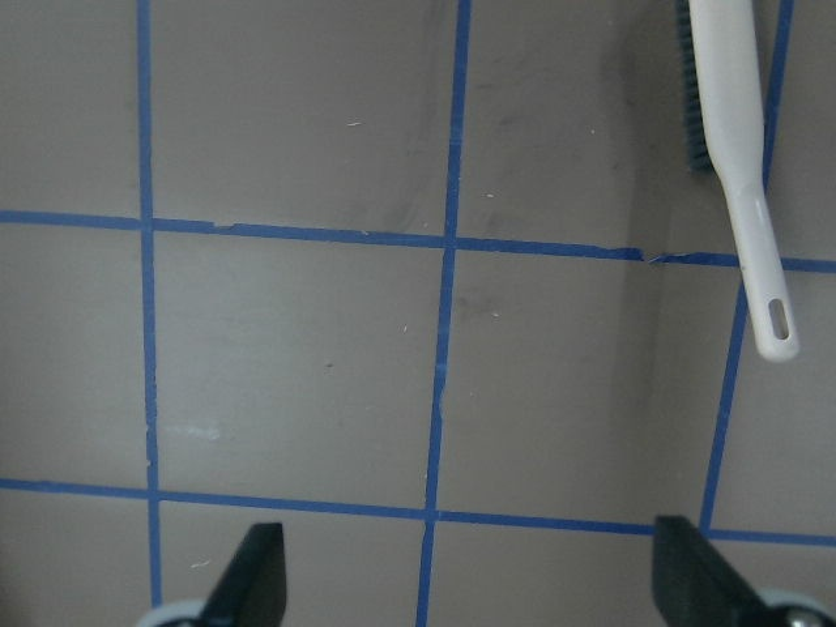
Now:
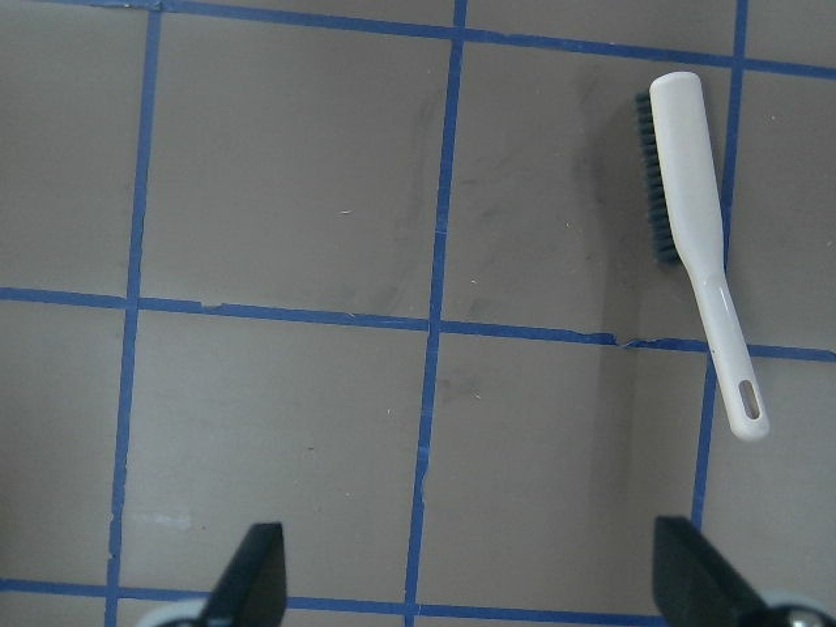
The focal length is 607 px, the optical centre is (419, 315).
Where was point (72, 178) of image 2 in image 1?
[77, 97]
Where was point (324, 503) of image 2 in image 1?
[344, 417]
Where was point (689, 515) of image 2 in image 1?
[711, 432]
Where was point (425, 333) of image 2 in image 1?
[440, 251]
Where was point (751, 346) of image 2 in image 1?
[789, 261]
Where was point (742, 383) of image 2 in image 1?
[772, 302]
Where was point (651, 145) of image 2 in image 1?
[688, 38]
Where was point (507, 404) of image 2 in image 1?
[525, 322]
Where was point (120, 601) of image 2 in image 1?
[161, 503]
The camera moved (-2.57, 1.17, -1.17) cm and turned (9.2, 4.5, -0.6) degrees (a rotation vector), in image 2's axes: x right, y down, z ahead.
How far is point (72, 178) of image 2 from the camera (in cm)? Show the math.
In image 1: (77, 97)
Lens distortion: small
Corrected for the turn = (77, 97) rotated by (-9.2, -4.5, 0.6) degrees = (30, 191)
Disparity in x = 30 − 72 = -42 px
Pixels from centre = 30 − 419 = -389 px
Depth = (focal length × move right − pixels from centre × move ahead) / disparity = (607 × (-2.57) − (-389) × (-1.17)) / (-42) = (-1559.99 − 455.13) / (-42) = -2015.12 / (-42) = 48.0 cm
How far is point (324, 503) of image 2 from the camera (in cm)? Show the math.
In image 1: (344, 417)
Lens distortion: small
Corrected for the turn = (344, 417) rotated by (-9.2, -4.5, 0.6) degrees = (289, 522)
Disparity in x = 289 − 324 = -35 px
Pixels from centre = 289 − 419 = -130 px
Depth = (focal length × move right − pixels from centre × move ahead) / disparity = (607 × (-2.57) − (-130) × (-1.17)) / (-35) = (-1559.99 − 152.1) / (-35) = -1712.09 / (-35) = 48.9 cm
